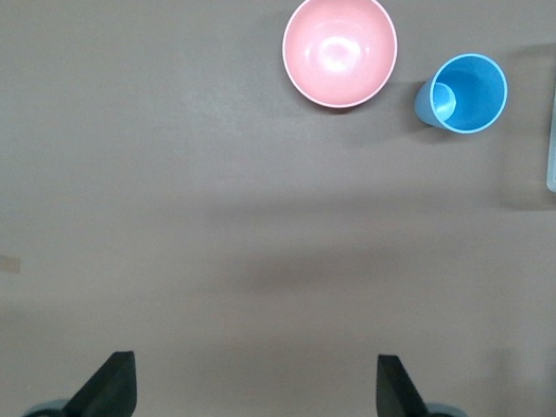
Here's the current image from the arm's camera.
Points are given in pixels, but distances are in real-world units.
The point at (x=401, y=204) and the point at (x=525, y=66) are twenty-four centimetres apart.
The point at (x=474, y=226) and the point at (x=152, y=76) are forty-eight centimetres apart.
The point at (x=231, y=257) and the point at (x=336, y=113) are twenty-four centimetres apart.
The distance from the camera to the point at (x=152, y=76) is fifty-five centimetres.
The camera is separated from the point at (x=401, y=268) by fifty-seven centimetres.
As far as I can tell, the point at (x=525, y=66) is fifty-three centimetres from the camera.
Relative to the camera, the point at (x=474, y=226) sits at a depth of fifty-six centimetres.
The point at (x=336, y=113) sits fifty-five centimetres from the camera.
